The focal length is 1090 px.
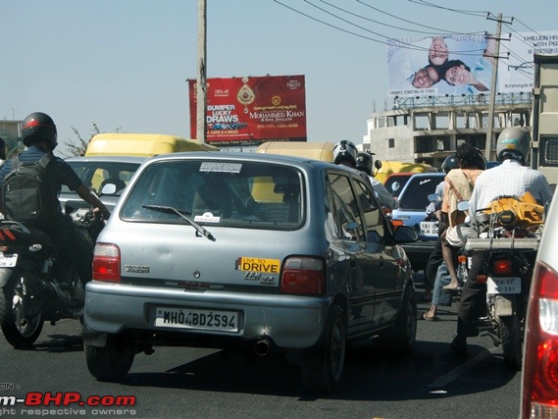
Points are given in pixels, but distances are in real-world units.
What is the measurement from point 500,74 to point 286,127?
1790cm

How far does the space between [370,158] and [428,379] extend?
18.5 feet

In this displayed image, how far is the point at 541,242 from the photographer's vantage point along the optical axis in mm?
2835

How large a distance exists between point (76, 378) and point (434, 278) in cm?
614

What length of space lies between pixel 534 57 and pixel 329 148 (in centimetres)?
573

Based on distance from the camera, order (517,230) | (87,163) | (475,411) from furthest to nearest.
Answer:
(87,163), (517,230), (475,411)

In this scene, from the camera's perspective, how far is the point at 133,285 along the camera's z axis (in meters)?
6.76

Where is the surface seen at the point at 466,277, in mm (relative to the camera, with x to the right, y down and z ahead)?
(1515, 547, 8855)

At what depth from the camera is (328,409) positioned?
646 cm

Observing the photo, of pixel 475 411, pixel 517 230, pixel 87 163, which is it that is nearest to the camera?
pixel 475 411

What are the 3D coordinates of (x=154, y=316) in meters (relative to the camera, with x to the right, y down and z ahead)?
(-0.76, 0.65, 6.62)

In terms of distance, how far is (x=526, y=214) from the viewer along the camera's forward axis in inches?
310

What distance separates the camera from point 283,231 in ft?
21.9

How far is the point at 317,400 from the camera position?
671 cm

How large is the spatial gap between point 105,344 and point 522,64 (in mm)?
72699

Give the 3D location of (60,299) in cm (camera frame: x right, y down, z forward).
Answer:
(-170, 70, 846)

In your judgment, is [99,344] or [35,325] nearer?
[99,344]

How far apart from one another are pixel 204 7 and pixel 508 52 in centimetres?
5284

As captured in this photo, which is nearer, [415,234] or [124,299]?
[124,299]

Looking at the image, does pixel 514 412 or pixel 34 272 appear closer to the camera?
pixel 514 412

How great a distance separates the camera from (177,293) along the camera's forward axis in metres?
6.59

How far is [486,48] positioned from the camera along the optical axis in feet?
250

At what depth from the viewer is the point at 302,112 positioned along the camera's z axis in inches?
2811
